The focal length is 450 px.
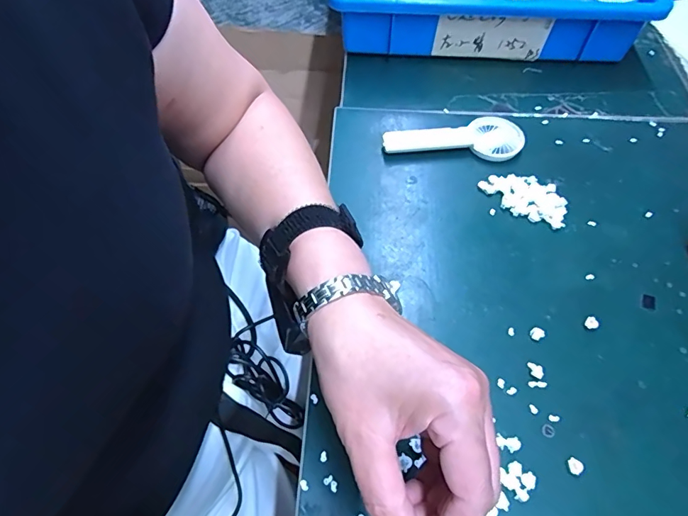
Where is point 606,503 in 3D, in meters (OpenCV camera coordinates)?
(0.170, 0.160, 0.292)

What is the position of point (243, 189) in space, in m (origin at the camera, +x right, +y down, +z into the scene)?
(-0.070, -0.048, 0.313)

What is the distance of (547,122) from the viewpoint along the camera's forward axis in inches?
19.75

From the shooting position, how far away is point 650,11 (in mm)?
487

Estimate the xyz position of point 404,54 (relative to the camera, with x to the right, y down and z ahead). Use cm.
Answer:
(7.5, -25.0, 55.3)

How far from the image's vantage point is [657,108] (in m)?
0.508

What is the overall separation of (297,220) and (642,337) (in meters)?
0.291

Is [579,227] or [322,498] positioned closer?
[322,498]

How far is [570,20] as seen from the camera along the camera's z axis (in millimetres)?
502

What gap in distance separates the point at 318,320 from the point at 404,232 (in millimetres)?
195

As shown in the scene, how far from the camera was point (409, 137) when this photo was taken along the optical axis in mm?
467

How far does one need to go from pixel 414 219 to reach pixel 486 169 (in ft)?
0.328

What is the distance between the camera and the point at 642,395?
0.333 m

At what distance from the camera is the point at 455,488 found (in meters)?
0.203

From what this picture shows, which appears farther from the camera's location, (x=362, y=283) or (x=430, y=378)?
(x=362, y=283)

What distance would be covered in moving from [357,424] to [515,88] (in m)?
0.471

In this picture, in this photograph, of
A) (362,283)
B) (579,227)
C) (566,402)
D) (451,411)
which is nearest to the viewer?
(451,411)

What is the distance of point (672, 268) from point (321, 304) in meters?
0.337

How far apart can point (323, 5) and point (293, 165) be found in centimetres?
213.3

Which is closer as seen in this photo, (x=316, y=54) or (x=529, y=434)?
(x=529, y=434)

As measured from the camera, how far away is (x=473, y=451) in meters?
0.200

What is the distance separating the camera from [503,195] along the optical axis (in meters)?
0.436

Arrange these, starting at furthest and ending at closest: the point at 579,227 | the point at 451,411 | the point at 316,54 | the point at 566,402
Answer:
the point at 316,54 → the point at 579,227 → the point at 566,402 → the point at 451,411
